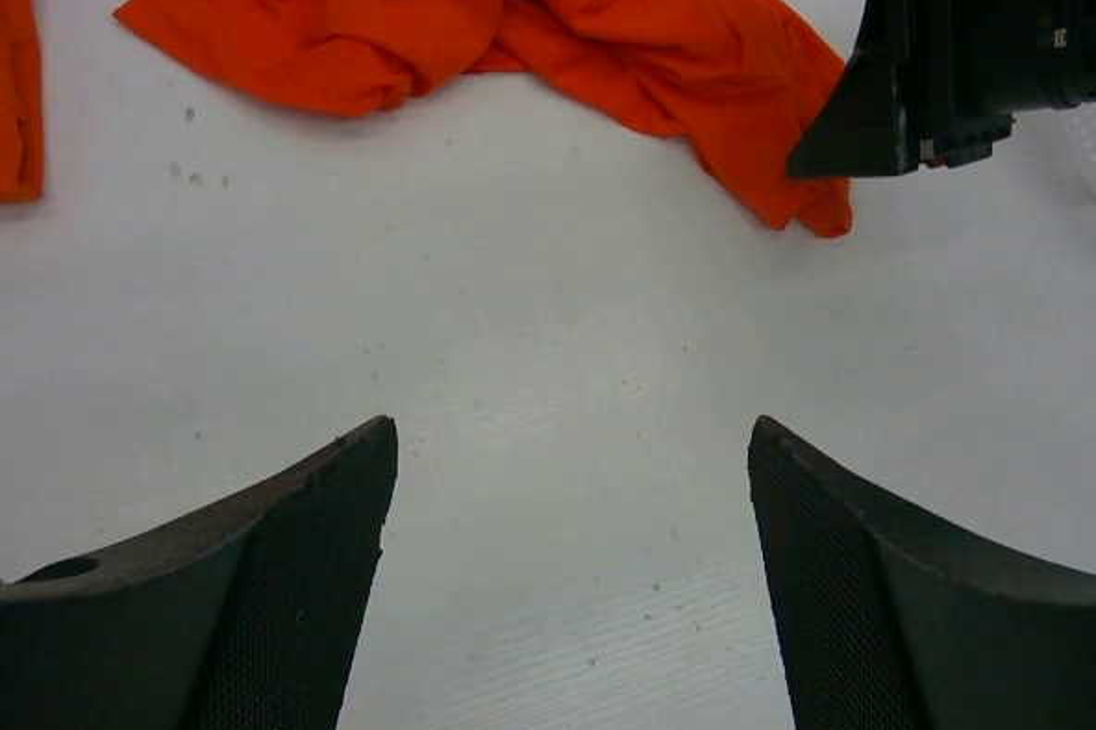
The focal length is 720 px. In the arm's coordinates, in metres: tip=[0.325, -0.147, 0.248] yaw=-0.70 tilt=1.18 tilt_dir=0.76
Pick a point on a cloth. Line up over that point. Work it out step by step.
Cloth: pixel (347, 13)
Going straight down, the gripper lands at: (457, 535)
Error right in the image ≈ -0.079 m
Error up in the image ≈ 0.257 m
Image right, in the arm's axes = (cos(yaw), sin(yaw)) = (cos(-0.70), sin(-0.70)) = (0.765, -0.644)
Image up, in the arm's axes = (-sin(yaw), cos(yaw)) = (0.644, 0.765)
Move = error right * image right + error up * image up = -0.079 * (0.765, -0.644) + 0.257 * (0.644, 0.765) = (0.105, 0.247) m
Target = tip + move = (0.325, -0.147) + (0.105, 0.247) = (0.430, 0.100) m
Length of the move = sqrt(0.105^2 + 0.247^2) = 0.268 m
Lined up to begin with (within 0.02 m)? 0.268 >= 0.02, so no
